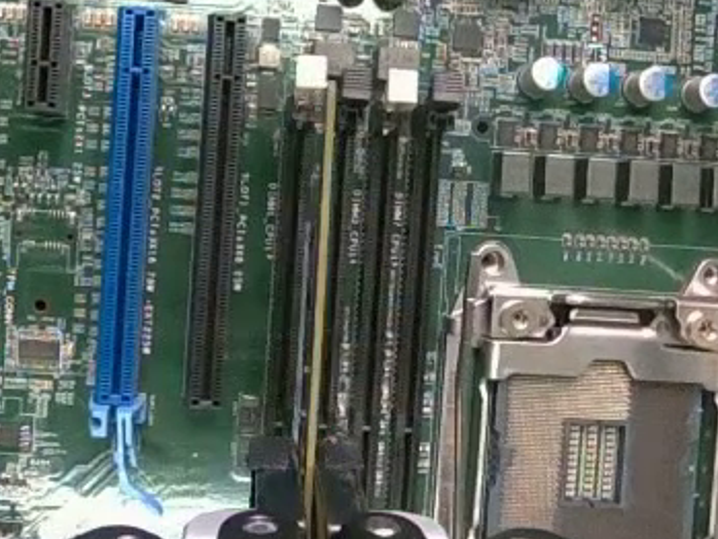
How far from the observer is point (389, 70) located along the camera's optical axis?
0.175 m

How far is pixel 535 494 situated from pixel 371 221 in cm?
7.8

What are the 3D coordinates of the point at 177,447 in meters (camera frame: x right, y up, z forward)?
(-0.043, -0.042, 0.193)

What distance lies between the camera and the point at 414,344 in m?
0.200

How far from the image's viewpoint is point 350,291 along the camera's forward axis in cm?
19.6

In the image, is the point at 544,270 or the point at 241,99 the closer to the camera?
the point at 241,99

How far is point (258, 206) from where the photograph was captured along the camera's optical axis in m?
0.191

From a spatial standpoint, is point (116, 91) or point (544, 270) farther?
point (544, 270)

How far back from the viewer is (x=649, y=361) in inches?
8.13

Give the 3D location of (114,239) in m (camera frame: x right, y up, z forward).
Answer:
(-0.055, 0.007, 0.177)

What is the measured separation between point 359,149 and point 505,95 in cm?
3.9

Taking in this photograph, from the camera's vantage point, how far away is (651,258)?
0.691 ft

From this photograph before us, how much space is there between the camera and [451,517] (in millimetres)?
204

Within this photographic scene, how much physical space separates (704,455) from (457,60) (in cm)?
11.5

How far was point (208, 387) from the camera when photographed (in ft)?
0.615

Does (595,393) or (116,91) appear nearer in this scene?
(116,91)

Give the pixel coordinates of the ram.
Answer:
(321,276)

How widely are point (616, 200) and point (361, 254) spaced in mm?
63
